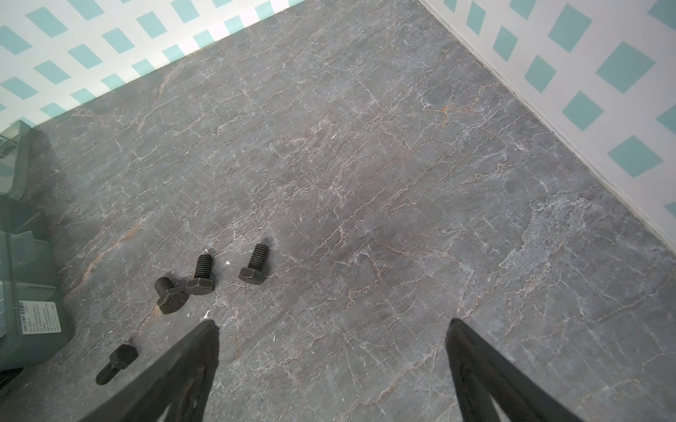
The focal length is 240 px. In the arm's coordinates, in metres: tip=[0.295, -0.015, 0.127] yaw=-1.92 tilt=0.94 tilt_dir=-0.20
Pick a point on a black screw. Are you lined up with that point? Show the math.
Black screw: at (125, 353)
Spot straight below the gripper: (357, 331)
Gap right in the picture ≈ -0.211 m
Gap up in the picture ≈ -0.017 m
Picture right, in the arm's axes = (cos(yaw), sin(yaw)) = (cos(-1.92), sin(-1.92)) = (-0.342, -0.940)
Picture up, in the arm's axes = (-sin(yaw), cos(yaw)) = (0.940, -0.342)
Move = gap right × picture right + gap up × picture up = -0.211 × (-0.342, -0.940) + (-0.017) × (0.940, -0.342) = (0.056, 0.204) m
Goal = tip + move = (0.295, -0.015) + (0.056, 0.204) = (0.351, 0.189) m
Length of the move = √(0.056² + 0.204²) = 0.212 m
Lined up (within 0.02 m)? 0.212 ≥ 0.02, so no
